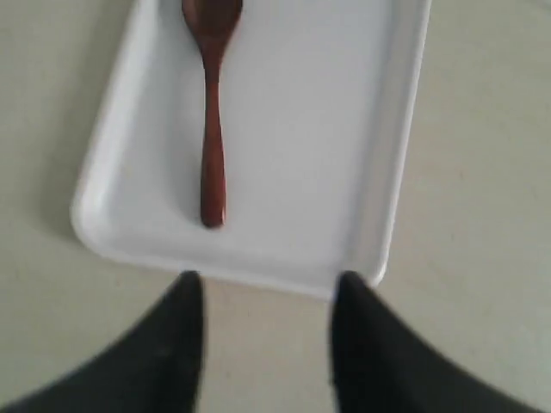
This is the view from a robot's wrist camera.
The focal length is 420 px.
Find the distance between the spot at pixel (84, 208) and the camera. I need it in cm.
25.3
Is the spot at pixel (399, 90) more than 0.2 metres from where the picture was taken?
Yes
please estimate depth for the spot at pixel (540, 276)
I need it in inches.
12.0
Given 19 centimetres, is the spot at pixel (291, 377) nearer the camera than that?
No
